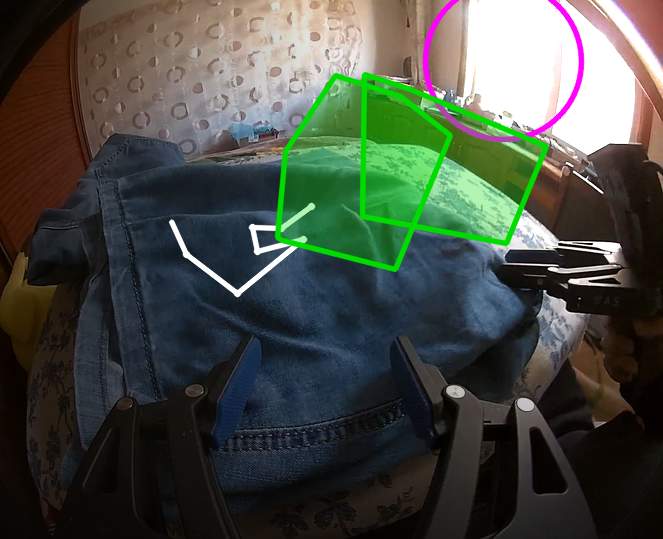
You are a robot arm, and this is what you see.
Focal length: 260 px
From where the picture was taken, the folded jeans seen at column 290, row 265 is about 14.2 cm away.
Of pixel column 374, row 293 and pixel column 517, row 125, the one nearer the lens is pixel column 374, row 293.
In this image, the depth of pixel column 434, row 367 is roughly 8.5 cm.
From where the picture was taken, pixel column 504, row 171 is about 103.5 cm away.
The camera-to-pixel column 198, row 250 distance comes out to 13.8 cm.
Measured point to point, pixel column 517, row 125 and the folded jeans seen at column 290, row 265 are 190.0 cm apart.
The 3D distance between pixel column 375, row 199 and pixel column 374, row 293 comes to 8.2 cm.
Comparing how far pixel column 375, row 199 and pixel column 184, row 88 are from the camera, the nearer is pixel column 375, row 199.
